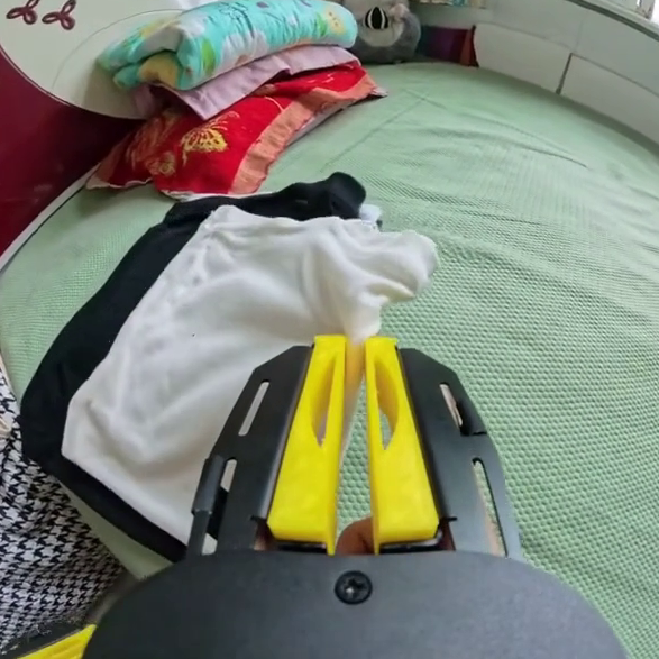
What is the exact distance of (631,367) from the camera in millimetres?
258

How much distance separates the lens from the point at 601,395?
25.2 centimetres

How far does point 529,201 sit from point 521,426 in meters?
0.381

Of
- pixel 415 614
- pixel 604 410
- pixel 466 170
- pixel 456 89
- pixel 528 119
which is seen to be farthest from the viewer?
pixel 456 89

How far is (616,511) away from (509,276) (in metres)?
0.295

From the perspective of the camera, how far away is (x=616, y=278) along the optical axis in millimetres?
327

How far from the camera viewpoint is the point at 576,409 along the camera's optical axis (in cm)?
25.1

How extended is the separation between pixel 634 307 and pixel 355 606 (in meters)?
0.493

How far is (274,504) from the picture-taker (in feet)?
0.209

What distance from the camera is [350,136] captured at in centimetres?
59.9

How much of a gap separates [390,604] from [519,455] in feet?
0.889

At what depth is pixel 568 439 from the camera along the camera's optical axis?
0.782ft

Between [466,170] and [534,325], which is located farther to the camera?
[466,170]

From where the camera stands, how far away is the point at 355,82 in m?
0.662

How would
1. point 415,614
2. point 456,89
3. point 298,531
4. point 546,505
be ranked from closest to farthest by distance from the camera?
point 415,614 → point 298,531 → point 546,505 → point 456,89

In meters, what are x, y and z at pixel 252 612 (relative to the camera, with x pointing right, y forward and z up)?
(-0.015, 0.039, -0.047)

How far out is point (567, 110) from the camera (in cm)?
73.3

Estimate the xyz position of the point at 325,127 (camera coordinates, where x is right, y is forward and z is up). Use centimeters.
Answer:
(-2.1, 63.9, 45.9)

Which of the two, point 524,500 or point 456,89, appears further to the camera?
point 456,89

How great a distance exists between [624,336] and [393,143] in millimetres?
535

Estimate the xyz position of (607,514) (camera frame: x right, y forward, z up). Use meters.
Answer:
(0.265, 0.190, -0.178)

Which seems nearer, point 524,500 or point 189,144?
point 524,500

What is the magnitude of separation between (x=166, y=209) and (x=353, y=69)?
1.977 ft
